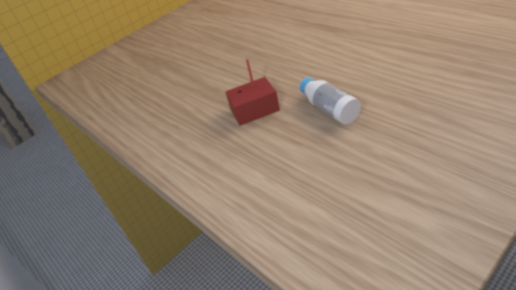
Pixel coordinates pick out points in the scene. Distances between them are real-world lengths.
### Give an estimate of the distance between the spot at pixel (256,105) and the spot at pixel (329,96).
approximately 12.6 cm

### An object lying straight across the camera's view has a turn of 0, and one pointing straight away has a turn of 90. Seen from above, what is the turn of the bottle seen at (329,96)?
approximately 56°

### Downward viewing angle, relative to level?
approximately 42°

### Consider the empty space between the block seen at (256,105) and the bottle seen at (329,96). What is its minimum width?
approximately 4.5 cm

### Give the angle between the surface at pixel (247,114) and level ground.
approximately 90°

